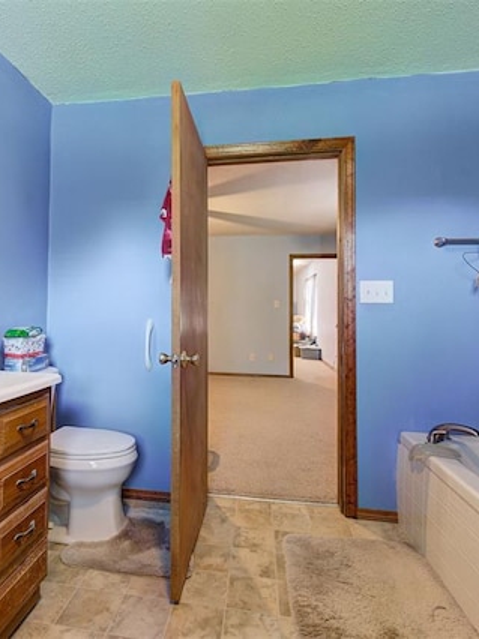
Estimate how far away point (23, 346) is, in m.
1.769
